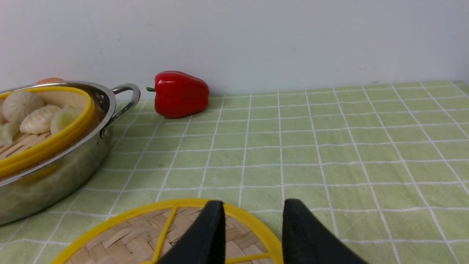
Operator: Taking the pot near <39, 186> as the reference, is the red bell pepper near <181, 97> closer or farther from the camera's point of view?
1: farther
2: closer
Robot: 1
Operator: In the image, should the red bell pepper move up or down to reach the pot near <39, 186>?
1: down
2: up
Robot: 1
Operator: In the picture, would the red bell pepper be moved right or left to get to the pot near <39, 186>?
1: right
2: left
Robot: 2
